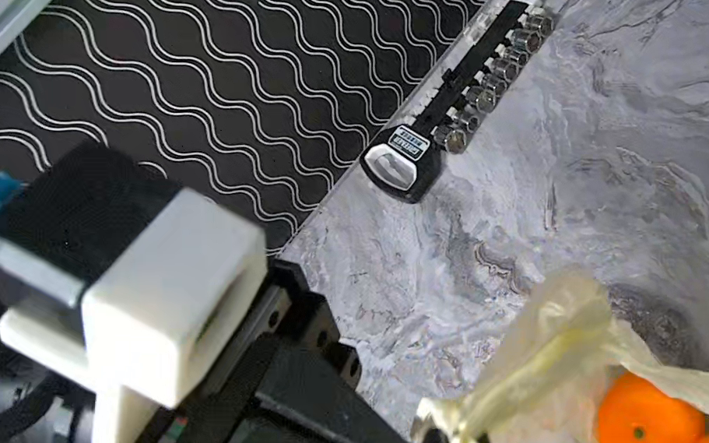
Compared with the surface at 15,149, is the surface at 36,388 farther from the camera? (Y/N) N
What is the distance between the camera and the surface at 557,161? 21.4 in
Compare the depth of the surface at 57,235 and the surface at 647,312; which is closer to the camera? the surface at 57,235
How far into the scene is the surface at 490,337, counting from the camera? 20.0 in
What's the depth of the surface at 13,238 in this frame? 4.2 in
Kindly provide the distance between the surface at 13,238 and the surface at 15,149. 23.0 in
